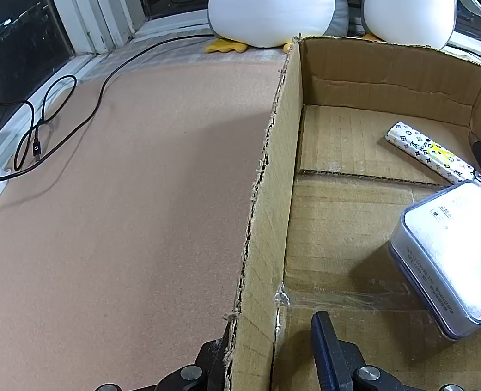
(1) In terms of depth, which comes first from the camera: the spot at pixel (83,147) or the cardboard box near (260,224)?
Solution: The cardboard box near (260,224).
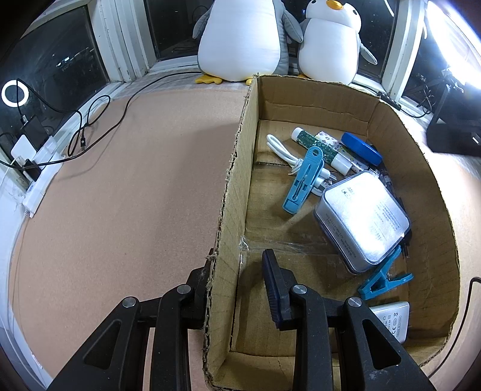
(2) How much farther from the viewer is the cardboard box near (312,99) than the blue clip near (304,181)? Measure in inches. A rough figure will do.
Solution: 2in.
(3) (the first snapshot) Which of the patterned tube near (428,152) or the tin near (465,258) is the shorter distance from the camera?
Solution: The tin.
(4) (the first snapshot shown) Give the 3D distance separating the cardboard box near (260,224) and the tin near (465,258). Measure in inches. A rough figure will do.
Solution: 4in.
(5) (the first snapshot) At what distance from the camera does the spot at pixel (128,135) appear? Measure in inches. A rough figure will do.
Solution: 10in.
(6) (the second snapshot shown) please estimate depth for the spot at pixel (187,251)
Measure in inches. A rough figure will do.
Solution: 6in.
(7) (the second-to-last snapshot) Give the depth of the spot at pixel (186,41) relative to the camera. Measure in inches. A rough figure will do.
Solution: 16in.
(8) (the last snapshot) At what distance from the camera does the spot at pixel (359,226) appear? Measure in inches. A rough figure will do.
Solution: 4in.
